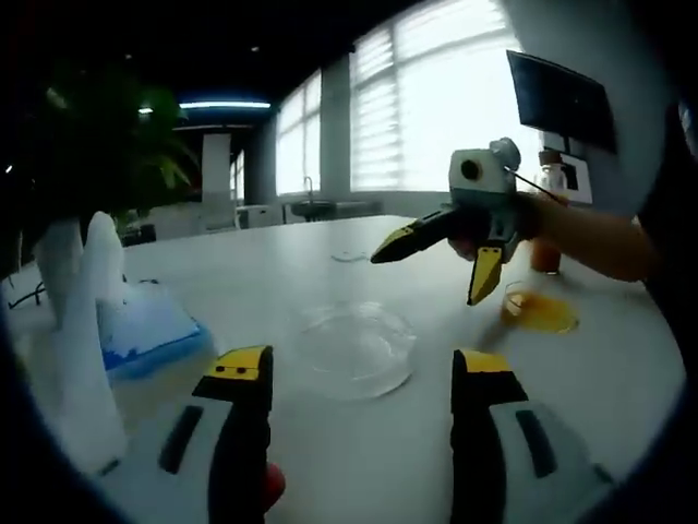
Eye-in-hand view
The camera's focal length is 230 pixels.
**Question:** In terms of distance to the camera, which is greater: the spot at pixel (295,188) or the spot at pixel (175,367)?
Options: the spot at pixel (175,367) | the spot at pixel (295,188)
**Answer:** the spot at pixel (295,188)

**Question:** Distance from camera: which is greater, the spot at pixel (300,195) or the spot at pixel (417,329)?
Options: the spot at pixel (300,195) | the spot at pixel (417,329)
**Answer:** the spot at pixel (300,195)

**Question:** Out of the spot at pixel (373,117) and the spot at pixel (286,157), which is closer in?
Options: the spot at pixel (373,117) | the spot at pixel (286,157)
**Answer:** the spot at pixel (373,117)

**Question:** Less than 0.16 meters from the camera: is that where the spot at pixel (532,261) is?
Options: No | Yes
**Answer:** No

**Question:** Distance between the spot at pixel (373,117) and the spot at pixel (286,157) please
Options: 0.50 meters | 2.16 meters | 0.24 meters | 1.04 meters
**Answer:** 2.16 meters

